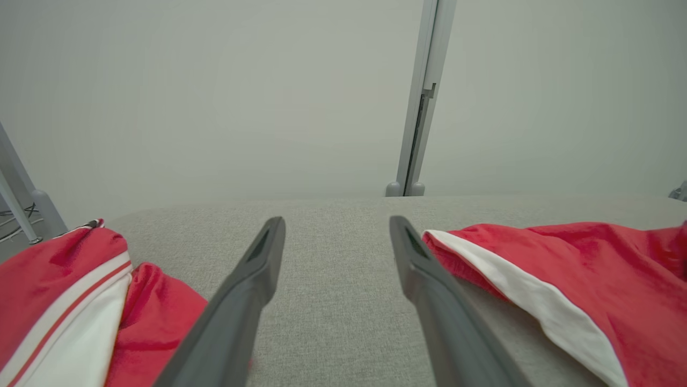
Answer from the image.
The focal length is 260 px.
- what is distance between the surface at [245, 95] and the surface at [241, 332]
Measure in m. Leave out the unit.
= 0.641
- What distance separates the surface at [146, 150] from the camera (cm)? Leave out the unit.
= 63.8
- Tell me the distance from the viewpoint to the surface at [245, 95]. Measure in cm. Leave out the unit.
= 60.2
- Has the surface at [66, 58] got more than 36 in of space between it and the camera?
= No.
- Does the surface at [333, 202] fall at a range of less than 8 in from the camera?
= No.
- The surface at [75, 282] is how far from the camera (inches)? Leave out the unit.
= 7.2
